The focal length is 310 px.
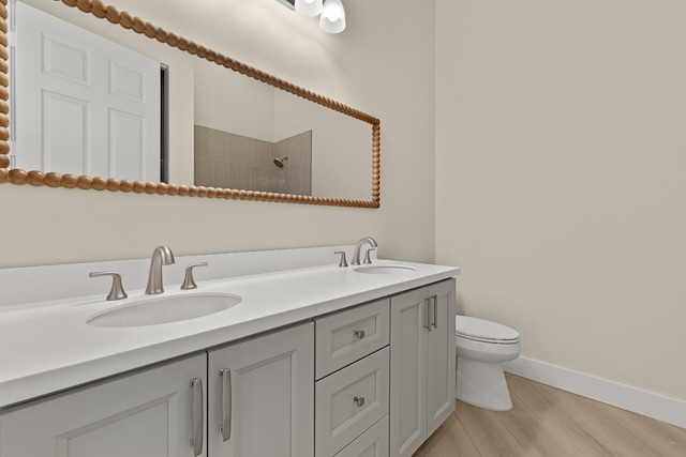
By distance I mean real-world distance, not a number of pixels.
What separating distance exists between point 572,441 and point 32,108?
2.41 meters

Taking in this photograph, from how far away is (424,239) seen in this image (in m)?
2.40

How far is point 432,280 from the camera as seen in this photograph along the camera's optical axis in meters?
1.35

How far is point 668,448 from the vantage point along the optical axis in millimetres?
1417

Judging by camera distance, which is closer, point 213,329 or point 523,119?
point 213,329

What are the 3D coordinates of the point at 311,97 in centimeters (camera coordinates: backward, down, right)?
(-157, -66, -16)

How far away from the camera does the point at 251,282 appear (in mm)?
1133

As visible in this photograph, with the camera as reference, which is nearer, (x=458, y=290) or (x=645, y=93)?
(x=645, y=93)

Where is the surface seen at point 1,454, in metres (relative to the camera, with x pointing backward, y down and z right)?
(-0.42, 0.31, -0.46)

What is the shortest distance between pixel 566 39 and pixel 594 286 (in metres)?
1.51

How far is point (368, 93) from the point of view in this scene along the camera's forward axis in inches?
75.5

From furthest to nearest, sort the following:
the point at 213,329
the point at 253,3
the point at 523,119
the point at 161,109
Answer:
1. the point at 523,119
2. the point at 253,3
3. the point at 161,109
4. the point at 213,329

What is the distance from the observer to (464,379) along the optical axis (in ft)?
5.98

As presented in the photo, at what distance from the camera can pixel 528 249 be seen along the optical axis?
207cm

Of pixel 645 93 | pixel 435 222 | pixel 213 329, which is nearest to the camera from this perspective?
pixel 213 329

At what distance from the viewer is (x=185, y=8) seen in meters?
1.14

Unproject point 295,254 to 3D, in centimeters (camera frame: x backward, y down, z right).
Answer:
(-144, 12, -22)

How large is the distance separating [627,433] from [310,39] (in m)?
2.50

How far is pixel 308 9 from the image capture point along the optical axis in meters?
1.51

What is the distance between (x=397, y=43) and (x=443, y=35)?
59cm

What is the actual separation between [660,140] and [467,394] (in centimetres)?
171

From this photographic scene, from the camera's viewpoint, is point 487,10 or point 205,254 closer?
point 205,254

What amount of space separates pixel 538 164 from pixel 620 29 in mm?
805
